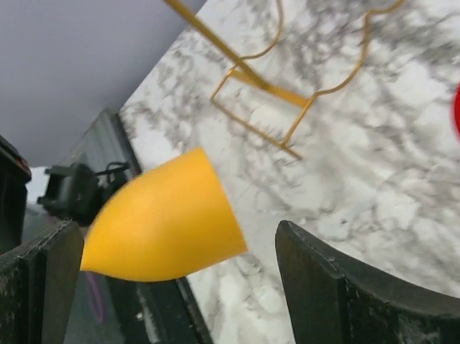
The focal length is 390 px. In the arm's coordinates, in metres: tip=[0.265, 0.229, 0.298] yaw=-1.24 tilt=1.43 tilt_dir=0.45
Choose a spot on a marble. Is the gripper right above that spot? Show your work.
Marble: pixel (386, 186)
Going straight down, the gripper lands at: (403, 318)
Gap right in the picture: about 0.018 m, after correcting for the viewing angle (in raw pixels, the point is left of the landing spot)
Gap up in the picture: about 0.125 m
Picture right, in the arm's axes = (cos(yaw), sin(yaw)) = (cos(-1.24), sin(-1.24)) = (0.325, -0.946)
Picture up, in the arm's axes = (-sin(yaw), cos(yaw)) = (0.946, 0.325)
Move = gap right * picture right + gap up * picture up = 0.018 * (0.325, -0.946) + 0.125 * (0.946, 0.325) = (0.124, 0.024) m
New position = tip + move = (0.265, 0.229) + (0.124, 0.024) = (0.389, 0.253) m
Distance to move = sqrt(0.124^2 + 0.024^2) = 0.126 m
Lined up (within 0.02 m)? 0.126 >= 0.02, so no
